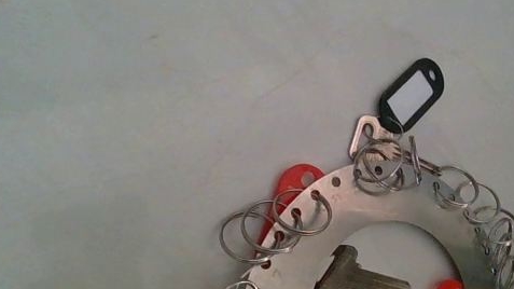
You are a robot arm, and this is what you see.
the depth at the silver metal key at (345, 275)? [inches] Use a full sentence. From where the picture was taken, the silver metal key at (345, 275) is about 6.9 inches away.
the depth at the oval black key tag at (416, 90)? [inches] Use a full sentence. From where the picture was taken, the oval black key tag at (416, 90) is about 8.1 inches away.
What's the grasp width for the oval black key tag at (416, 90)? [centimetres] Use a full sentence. Measured across, the oval black key tag at (416, 90) comes to 2.2 centimetres.
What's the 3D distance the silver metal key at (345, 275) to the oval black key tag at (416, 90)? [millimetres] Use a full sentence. The direct distance between the silver metal key at (345, 275) and the oval black key tag at (416, 90) works out to 96 millimetres.
